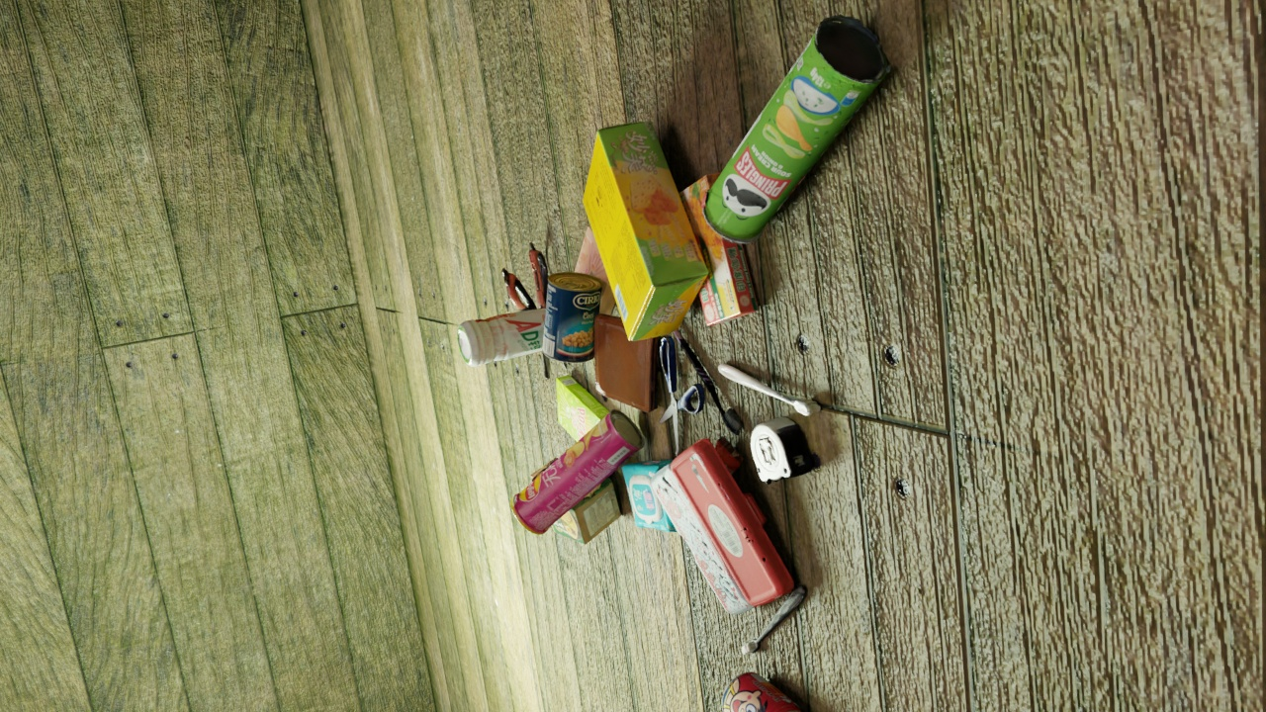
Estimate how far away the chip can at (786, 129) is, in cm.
82.7
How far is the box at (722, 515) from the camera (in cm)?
108.8
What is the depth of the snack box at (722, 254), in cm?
100.7
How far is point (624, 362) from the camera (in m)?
1.214
